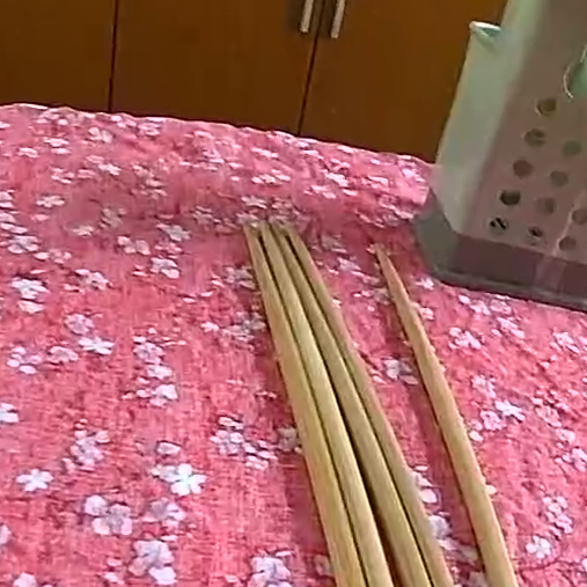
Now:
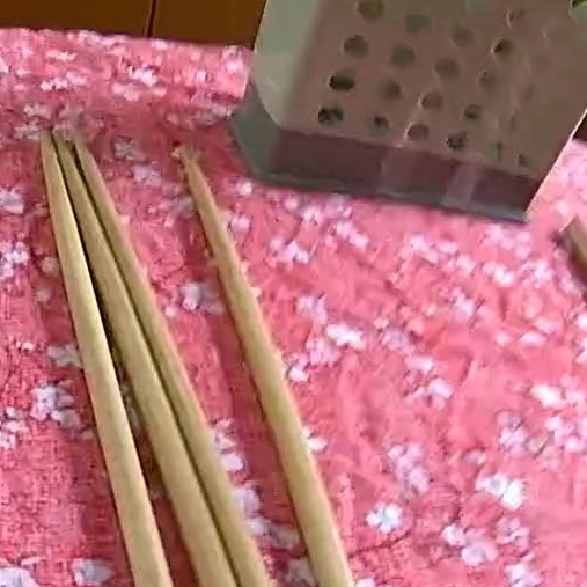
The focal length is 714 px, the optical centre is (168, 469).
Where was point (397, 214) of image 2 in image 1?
[548, 313]
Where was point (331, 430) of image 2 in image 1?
[501, 480]
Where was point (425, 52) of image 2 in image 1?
[576, 175]
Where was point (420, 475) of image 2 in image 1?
[566, 519]
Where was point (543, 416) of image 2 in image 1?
out of view
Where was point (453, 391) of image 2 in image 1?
out of view
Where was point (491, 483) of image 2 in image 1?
out of view
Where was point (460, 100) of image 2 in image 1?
out of view
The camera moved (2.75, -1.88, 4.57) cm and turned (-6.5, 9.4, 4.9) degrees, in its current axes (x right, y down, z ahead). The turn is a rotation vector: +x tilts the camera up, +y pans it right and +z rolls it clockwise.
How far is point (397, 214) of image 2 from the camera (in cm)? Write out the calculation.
Same point in image 1: (548, 313)
Lens distortion: too large to triangulate
Depth by eye ≈ 24.7 cm
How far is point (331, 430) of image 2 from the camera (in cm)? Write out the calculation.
Same point in image 1: (501, 480)
Lens distortion: too large to triangulate
Depth by eye ≈ 17.4 cm
